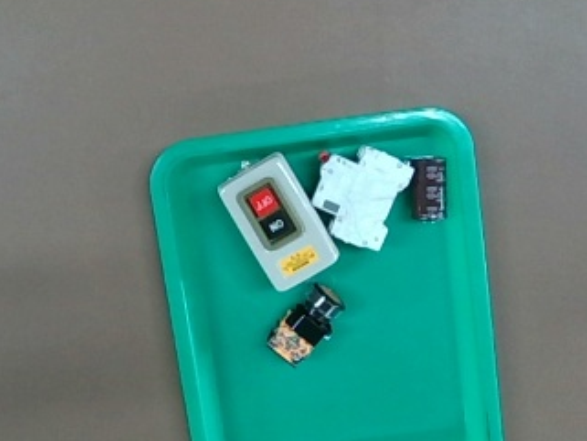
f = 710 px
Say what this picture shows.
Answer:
A green tray on a brownish-grey surface holds four electrical parts, including a grey switch box with red and black buttons.
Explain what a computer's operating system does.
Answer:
An operating system manages a computer's hardware and lets other programs run on it.
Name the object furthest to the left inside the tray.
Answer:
A grey on/off switch box
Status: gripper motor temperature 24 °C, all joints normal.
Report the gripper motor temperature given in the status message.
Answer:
The gripper motor temperature is 24 °C.
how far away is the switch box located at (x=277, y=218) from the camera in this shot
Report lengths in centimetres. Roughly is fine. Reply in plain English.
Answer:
Roughly 55 cm from the viewpoint.
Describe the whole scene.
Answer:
A green tray with a raised rim lies on a plain brownish-grey surface and runs off the bottom of the picture. Near its top are a grey box with OFF and ON buttons, a white plastic device that looks like a circuit breaker, and a dark cylindrical part that looks like a capacitor. Below them is a black part with an orange, patterned section.
